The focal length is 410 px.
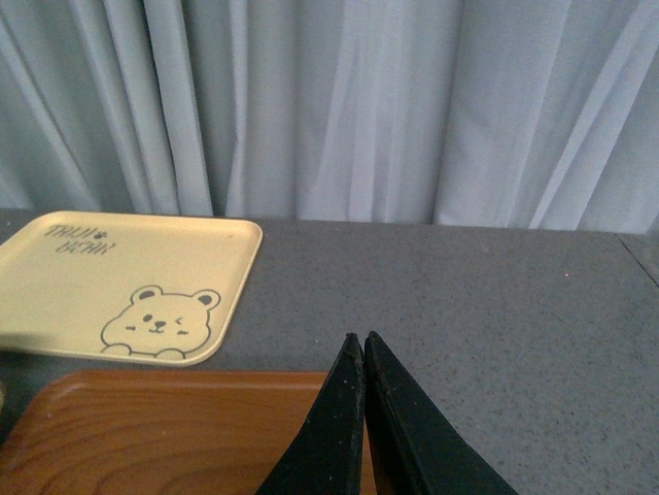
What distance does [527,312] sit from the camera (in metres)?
0.416

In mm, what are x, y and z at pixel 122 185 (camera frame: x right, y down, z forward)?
(-282, -91, 553)

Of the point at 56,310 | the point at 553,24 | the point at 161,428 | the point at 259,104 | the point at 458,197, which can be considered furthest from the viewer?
the point at 458,197

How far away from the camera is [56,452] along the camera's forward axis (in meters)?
0.297

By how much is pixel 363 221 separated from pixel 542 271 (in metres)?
0.225

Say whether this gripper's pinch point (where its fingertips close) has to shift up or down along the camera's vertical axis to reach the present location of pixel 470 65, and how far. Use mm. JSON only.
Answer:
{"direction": "up", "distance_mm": 216}

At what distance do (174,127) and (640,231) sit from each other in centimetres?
60.5

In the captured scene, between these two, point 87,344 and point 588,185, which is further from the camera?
point 588,185

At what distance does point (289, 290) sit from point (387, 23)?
0.290m

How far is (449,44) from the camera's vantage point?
433 millimetres

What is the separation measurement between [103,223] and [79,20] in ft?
0.801

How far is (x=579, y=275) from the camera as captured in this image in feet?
1.525

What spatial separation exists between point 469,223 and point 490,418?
0.282m

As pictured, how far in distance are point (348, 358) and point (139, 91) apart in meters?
0.480

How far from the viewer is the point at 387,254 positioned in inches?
19.58

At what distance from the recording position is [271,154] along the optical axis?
1.711 ft

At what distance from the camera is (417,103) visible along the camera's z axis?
47.6 centimetres

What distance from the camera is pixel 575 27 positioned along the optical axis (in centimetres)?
38.0

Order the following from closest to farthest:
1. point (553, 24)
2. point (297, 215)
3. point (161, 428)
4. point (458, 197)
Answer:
point (161, 428)
point (553, 24)
point (458, 197)
point (297, 215)

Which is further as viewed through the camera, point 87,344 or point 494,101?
point 494,101

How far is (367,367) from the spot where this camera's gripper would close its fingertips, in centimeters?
1.5

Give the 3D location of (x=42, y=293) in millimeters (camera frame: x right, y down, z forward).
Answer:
(-310, 44, 438)

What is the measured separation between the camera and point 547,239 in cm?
52.0

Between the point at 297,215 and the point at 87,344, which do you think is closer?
the point at 87,344

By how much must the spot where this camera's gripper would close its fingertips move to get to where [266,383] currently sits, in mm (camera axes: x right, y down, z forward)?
(-61, 87, 241)

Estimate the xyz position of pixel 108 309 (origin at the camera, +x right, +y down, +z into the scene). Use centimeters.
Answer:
(-22.7, 5.9, 41.7)

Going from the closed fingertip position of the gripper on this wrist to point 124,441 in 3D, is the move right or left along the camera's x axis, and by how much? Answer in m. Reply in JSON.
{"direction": "left", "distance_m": 0.161}
